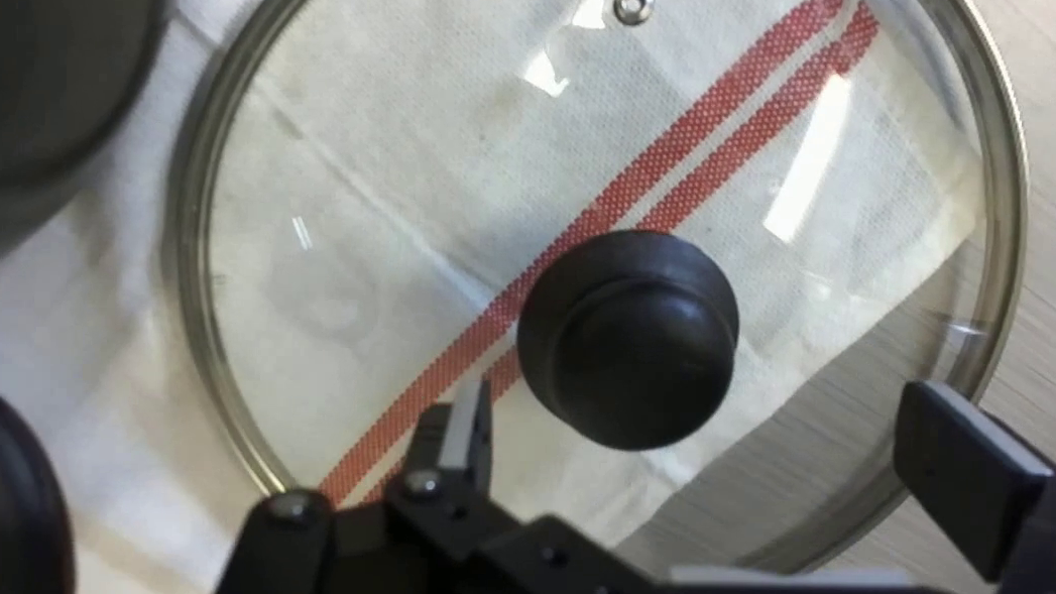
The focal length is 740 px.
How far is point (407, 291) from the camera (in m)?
0.23
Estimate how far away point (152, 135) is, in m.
0.20
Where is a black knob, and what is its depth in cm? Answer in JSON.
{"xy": [628, 317], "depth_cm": 16.7}
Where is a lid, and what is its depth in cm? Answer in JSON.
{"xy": [463, 115], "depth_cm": 20.9}
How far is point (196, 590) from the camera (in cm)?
25.7
